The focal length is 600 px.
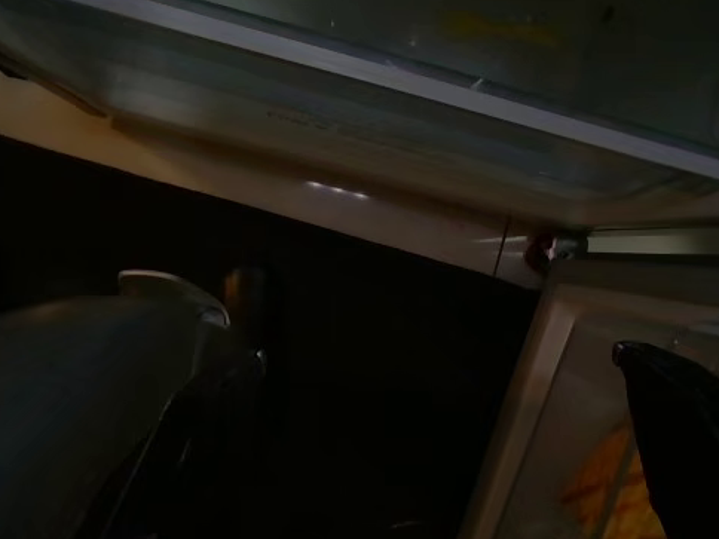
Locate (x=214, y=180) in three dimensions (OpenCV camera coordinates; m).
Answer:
(-0.157, -0.098, 0.664)

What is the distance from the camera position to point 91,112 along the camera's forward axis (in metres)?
0.633

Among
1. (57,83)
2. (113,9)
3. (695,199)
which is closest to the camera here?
(113,9)

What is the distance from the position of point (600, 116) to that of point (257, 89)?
0.227m

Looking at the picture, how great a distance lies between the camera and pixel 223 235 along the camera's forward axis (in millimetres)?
666

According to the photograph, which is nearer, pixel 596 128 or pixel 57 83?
pixel 596 128

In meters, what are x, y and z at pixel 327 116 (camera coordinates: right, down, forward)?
(-0.024, -0.117, 0.459)

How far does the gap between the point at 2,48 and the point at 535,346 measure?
0.513 m

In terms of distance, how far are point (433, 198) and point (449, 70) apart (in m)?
0.321

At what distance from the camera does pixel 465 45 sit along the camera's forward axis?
35.1 centimetres

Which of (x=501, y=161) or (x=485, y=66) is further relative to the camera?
(x=501, y=161)

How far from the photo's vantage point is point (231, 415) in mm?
93

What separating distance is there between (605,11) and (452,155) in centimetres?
15.7

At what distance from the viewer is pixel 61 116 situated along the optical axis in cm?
65.5

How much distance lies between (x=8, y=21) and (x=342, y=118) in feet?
0.713

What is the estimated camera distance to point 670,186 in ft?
1.314

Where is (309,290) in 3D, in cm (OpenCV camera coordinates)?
(-5.4, 2.3, 67.4)

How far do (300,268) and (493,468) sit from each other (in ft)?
0.987

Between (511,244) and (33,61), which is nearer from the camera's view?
(33,61)

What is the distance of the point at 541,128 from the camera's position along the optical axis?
1.132ft

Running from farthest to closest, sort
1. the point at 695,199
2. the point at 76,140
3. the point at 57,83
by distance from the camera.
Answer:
the point at 76,140 → the point at 57,83 → the point at 695,199

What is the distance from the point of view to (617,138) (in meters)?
0.349

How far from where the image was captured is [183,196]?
662 mm
